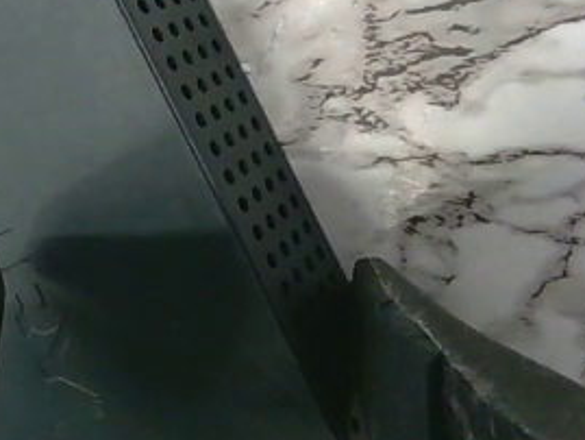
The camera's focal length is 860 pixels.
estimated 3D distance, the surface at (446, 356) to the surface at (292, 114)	0.062 metres
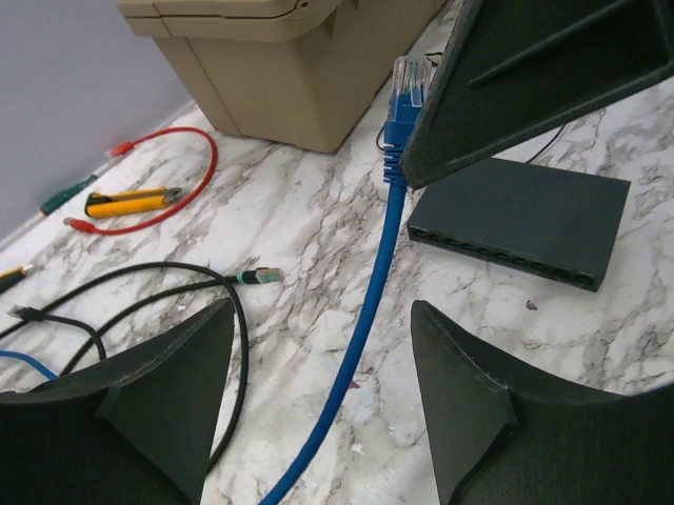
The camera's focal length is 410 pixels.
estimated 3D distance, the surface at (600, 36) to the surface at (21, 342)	0.548 metres
